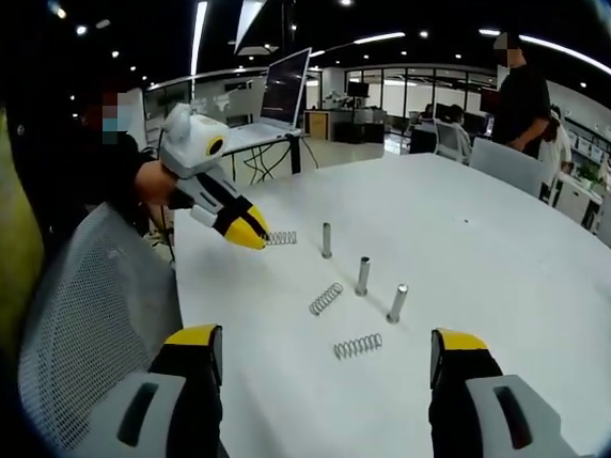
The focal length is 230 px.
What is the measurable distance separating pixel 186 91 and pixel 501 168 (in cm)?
647.5

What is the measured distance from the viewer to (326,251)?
356mm

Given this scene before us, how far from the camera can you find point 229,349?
8.99 inches

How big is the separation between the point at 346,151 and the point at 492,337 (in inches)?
167.35

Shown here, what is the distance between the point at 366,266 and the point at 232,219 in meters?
0.170

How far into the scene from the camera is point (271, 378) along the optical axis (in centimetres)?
19.8

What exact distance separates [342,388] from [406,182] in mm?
624

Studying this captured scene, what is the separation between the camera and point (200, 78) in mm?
4466

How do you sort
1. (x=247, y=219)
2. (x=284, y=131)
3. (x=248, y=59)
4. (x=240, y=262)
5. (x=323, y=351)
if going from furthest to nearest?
(x=248, y=59) → (x=284, y=131) → (x=240, y=262) → (x=247, y=219) → (x=323, y=351)

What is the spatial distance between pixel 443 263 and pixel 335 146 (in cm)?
442.5

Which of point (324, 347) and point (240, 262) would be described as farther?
point (240, 262)

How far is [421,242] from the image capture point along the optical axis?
1.247ft

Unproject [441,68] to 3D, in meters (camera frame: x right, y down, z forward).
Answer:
(3.297, -4.070, 3.827)

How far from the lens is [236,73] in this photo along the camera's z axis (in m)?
4.656

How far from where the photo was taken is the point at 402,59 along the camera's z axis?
13.994 feet

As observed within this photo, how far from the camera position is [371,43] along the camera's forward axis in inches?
152.06

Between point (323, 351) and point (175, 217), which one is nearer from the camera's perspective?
point (323, 351)

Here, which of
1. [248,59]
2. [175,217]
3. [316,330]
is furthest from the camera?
[248,59]

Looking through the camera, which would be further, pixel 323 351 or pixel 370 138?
pixel 370 138

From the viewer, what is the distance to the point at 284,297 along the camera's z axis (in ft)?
0.975

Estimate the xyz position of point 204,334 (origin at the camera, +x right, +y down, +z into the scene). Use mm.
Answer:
(-50, 51, 95)

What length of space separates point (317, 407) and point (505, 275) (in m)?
0.372

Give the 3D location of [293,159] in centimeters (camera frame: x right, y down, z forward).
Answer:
(-4.8, -26.0, 82.1)
